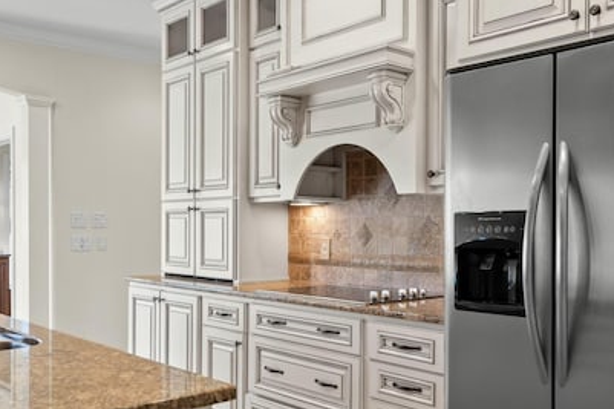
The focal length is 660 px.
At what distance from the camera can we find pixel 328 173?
347cm

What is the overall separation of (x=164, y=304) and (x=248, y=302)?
0.81 meters

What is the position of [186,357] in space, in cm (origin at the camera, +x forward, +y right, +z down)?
(359, -67, 85)

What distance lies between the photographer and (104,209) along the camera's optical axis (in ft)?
16.8

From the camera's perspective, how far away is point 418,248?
312 centimetres

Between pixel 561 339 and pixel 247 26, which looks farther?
pixel 247 26

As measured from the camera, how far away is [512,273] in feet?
6.25

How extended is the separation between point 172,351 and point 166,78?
167 cm

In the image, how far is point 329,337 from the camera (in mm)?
2743

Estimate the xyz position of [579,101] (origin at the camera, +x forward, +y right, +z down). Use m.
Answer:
(1.77, 0.73, -0.27)

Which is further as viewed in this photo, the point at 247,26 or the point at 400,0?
the point at 247,26

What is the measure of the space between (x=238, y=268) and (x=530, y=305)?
197 cm

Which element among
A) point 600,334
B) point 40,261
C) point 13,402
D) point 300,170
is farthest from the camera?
point 40,261

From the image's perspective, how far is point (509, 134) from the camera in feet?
6.31

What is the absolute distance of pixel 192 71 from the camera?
12.7 feet

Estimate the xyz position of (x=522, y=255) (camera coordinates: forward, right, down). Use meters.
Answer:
(1.85, 0.61, 0.14)

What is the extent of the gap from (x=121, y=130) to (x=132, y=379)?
416cm

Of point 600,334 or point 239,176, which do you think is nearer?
point 600,334

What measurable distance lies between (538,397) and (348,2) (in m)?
1.90

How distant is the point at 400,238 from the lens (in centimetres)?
321

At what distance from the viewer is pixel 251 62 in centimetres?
356

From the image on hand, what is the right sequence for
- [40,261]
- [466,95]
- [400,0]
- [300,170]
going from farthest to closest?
[40,261] → [300,170] → [400,0] → [466,95]

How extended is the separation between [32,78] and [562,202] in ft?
13.4
